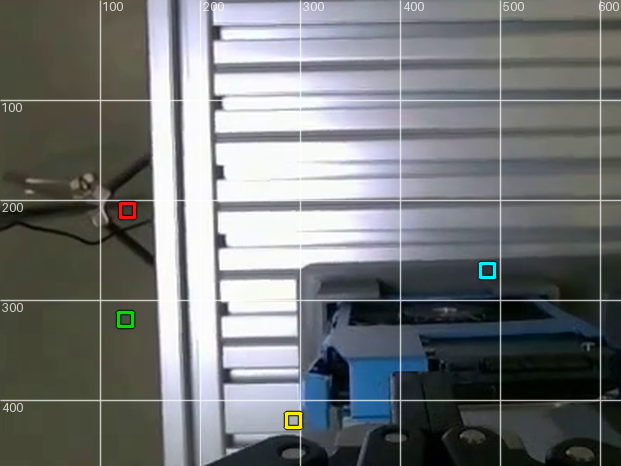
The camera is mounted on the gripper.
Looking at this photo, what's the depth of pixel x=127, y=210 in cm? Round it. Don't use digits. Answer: one hundred sixteen centimetres
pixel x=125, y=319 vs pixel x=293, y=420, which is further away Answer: pixel x=125, y=319
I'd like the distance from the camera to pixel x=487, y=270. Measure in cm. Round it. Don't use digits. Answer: thirty-five centimetres
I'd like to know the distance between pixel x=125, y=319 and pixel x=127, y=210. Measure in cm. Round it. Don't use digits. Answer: twenty-five centimetres
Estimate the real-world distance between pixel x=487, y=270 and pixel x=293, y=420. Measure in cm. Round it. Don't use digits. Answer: fifteen centimetres
